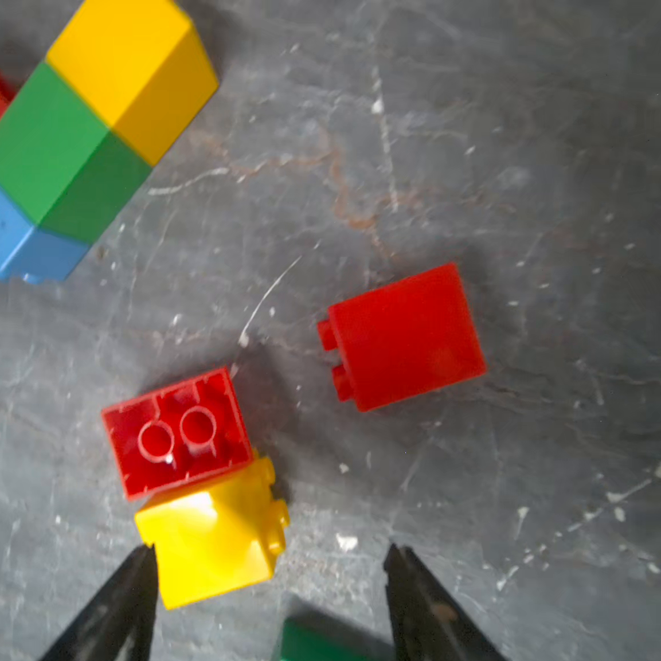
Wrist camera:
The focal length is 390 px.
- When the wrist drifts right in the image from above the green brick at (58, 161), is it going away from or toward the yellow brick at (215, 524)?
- toward
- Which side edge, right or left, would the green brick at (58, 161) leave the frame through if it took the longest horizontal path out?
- right
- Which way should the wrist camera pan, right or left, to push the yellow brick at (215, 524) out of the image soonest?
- right
